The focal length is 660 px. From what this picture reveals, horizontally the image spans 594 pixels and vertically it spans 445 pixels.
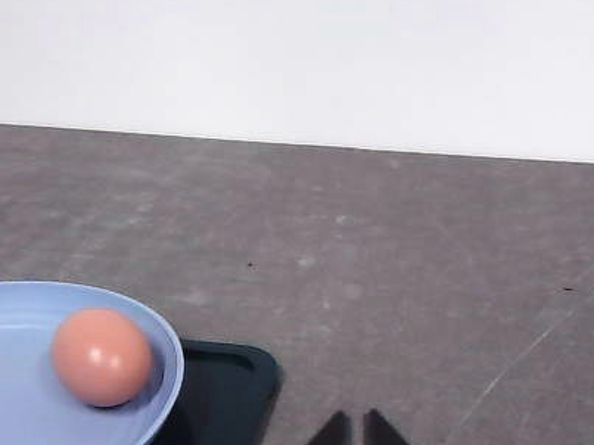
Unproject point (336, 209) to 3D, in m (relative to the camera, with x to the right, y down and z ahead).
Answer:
(0.034, -0.011, 0.577)

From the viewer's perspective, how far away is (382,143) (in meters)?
0.727

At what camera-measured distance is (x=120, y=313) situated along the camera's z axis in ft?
1.123

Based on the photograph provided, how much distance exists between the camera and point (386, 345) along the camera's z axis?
389 millimetres

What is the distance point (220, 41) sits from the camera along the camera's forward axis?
2.336 feet

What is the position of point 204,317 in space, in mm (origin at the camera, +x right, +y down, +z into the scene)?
(-58, 60, 420)

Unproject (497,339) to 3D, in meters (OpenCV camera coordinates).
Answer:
(0.122, 0.071, 0.394)

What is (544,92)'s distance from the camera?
0.678m

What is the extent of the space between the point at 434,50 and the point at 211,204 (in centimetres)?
28.1

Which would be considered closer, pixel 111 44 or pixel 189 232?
pixel 189 232

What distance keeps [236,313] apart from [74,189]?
0.261 m

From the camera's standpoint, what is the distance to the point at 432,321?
1.354ft

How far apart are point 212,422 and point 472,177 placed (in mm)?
420

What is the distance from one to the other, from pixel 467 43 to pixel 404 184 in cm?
16.3

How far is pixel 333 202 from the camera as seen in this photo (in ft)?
1.938

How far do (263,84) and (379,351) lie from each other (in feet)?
1.352

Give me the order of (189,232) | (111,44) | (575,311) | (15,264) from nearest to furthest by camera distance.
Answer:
1. (575,311)
2. (15,264)
3. (189,232)
4. (111,44)

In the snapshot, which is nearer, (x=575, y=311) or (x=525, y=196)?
(x=575, y=311)

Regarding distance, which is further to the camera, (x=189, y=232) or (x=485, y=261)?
(x=189, y=232)

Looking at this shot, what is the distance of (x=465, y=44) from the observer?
672 millimetres

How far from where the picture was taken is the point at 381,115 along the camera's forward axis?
71.5 centimetres

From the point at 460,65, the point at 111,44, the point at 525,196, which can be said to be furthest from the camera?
the point at 111,44

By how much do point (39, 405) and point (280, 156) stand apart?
41.7 cm
